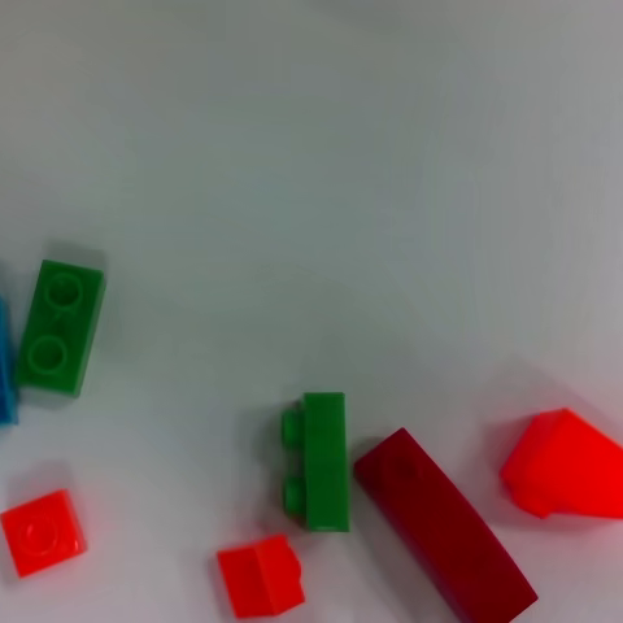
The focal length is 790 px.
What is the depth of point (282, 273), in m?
0.203
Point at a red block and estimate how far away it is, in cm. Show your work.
Position in the image: (483, 584)
Opposite edges: (415, 554), (474, 511)
Size in pixels = √((474 - 415)² + (554 - 511)²) = 73 px
True size ≈ 1.6 cm
Depth = focal length × true size / size in pixels = 790 × 1.6 / 73 = 17.3 cm
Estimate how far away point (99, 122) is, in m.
0.210
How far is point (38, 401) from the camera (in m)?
0.196
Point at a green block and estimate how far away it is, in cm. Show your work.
Position in the image: (59, 334)
Opposite edges: (46, 388), (74, 266)
Size in pixels = √((74 - 46)² + (388 - 266)²) = 125 px
True size ≈ 3.1 cm
Depth = focal length × true size / size in pixels = 790 × 3.1 / 125 = 19.6 cm
